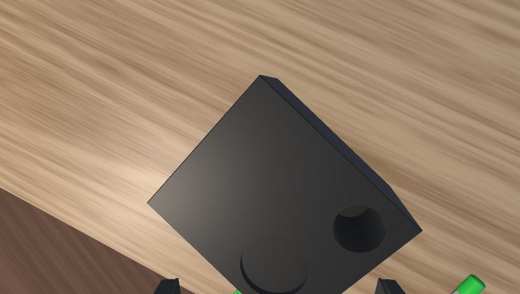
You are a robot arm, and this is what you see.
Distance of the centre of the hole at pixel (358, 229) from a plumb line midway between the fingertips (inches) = 1.5
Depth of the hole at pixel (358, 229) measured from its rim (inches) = 1.6
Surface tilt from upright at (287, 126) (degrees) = 90
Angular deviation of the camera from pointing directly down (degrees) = 15
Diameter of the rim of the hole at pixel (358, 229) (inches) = 0.9
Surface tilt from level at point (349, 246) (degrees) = 90
